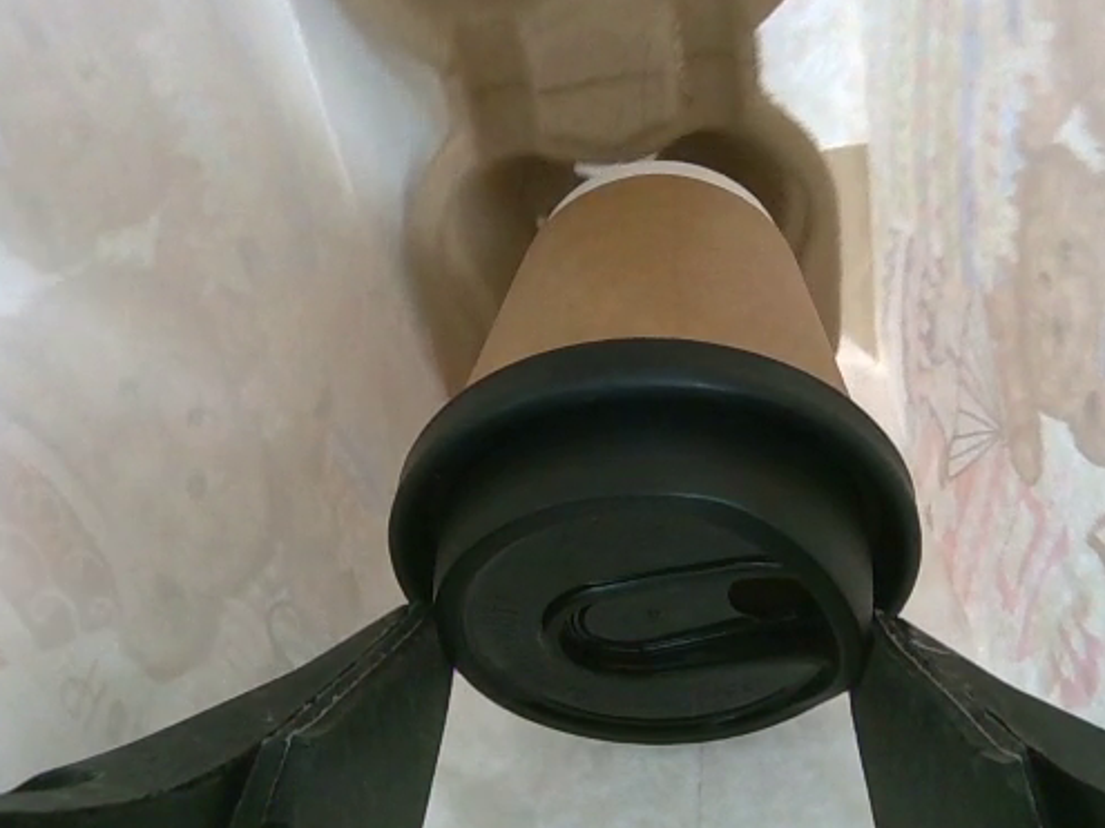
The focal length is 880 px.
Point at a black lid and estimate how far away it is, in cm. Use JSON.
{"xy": [657, 536], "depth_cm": 12.6}
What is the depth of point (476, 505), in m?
0.130
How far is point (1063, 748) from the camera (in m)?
0.078
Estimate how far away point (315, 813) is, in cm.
8.2
